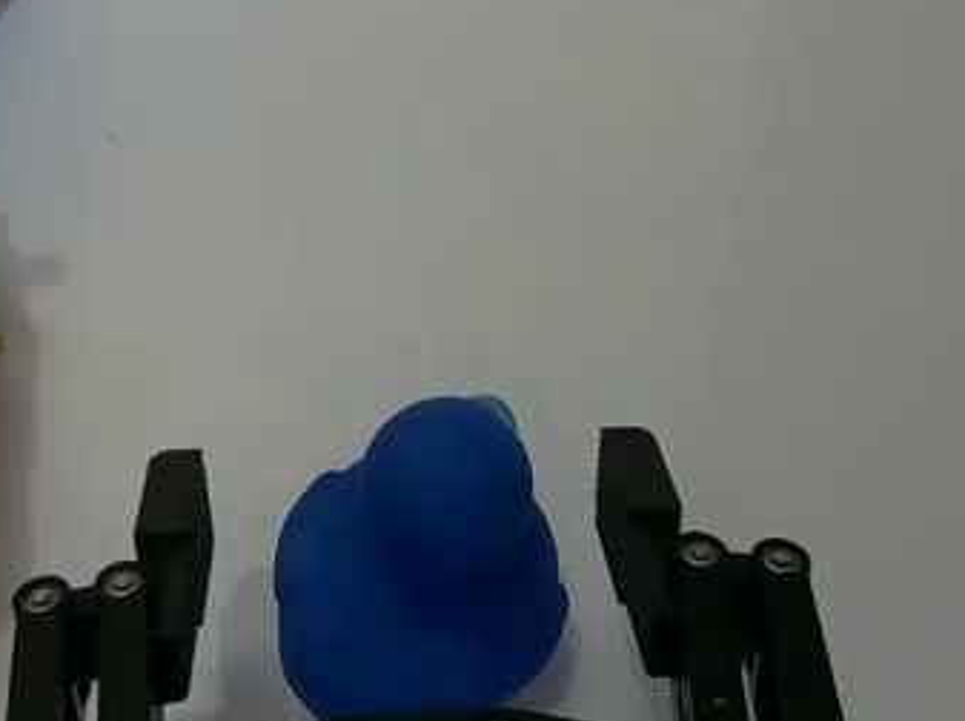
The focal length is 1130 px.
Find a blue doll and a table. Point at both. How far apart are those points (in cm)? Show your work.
Blue doll: pixel (425, 576), depth ≈ 16.1 cm
Table: pixel (834, 24), depth ≈ 28.5 cm
Difference across the image ≈ 14.8 cm
Depth difference = 28.5 − 16.1 = 12.4 cm
Distance = √(difference across the image² + depth difference²) = √(14.8² + 12.4²) = 19.3 cm
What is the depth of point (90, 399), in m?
0.222
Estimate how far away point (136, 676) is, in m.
0.135
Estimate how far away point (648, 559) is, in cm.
14.9
